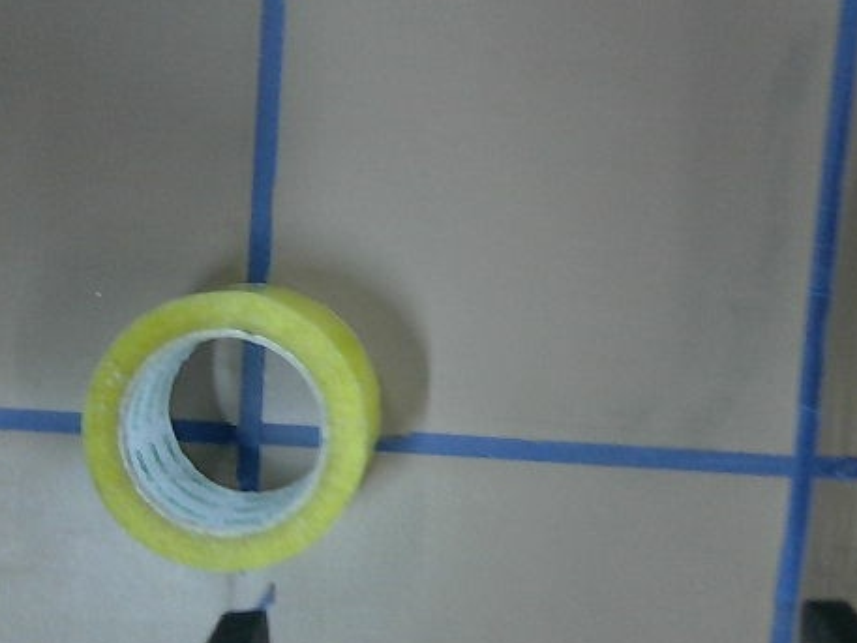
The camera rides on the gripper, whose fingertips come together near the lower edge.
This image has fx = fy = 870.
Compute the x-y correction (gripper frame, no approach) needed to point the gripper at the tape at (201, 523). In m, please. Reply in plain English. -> To center the tape at (201, 523) on the tool axis, the gripper moves 0.117 m left and 0.045 m down.
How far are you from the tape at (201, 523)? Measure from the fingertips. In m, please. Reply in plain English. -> The fingertips are 0.218 m from the tape at (201, 523).
